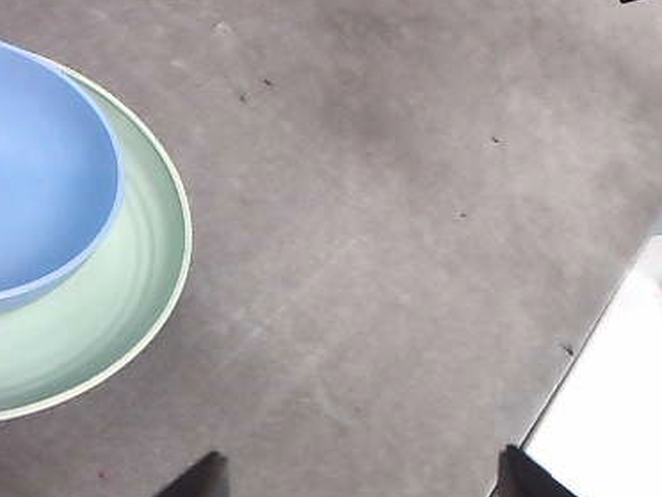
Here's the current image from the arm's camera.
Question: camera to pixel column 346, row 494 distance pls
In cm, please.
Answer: Somewhere near 38.0 centimetres.

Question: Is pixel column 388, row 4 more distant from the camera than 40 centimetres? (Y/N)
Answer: Y.

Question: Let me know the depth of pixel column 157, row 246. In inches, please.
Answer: Maybe 14.6 inches.

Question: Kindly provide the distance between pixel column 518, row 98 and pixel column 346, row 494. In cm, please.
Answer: Estimated: 33.9 centimetres.

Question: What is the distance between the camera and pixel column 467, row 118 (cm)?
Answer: Around 56.1 centimetres.

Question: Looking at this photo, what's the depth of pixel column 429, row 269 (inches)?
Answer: Maybe 18.7 inches.

